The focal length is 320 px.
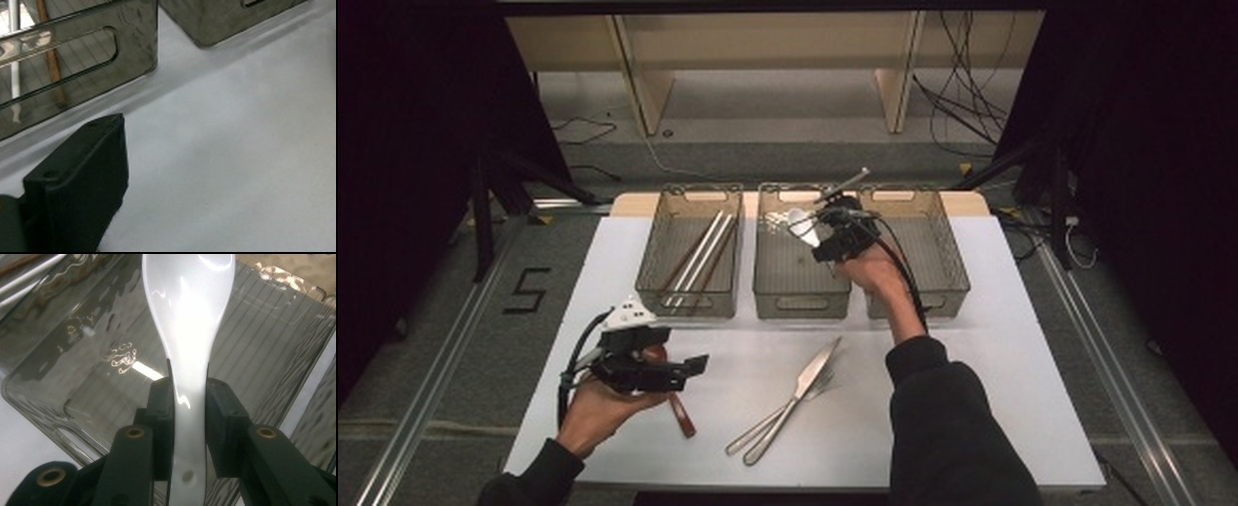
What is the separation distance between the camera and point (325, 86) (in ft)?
0.80

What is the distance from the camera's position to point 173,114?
0.756 ft

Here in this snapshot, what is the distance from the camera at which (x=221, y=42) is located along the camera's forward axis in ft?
0.87

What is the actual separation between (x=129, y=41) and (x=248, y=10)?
0.11 meters

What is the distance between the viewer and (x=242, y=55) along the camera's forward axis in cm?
25.9

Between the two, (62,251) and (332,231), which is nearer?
(62,251)

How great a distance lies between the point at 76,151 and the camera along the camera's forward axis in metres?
0.08

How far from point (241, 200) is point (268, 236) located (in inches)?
1.07

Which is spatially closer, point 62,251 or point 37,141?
point 62,251

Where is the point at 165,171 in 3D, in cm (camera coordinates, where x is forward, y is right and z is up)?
(20.9, -0.1, -2.9)

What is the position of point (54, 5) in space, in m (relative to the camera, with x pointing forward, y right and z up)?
(0.281, -0.095, 0.103)

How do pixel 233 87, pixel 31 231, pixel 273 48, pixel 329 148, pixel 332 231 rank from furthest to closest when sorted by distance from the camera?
1. pixel 273 48
2. pixel 233 87
3. pixel 329 148
4. pixel 332 231
5. pixel 31 231

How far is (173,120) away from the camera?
8.98 inches

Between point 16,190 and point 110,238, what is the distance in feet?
0.21

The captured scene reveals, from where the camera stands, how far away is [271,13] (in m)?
0.27

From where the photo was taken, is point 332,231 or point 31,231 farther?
point 332,231

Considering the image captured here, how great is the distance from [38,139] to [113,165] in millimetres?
146

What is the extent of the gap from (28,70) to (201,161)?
0.466ft

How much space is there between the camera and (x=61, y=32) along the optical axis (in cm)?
17.3

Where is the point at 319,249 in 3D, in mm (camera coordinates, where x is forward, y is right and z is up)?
(183, 92, -76)

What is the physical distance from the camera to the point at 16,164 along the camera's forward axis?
21.2 centimetres

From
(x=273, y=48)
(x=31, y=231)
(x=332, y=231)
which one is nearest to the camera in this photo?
(x=31, y=231)

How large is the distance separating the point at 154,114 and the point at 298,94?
0.12 metres
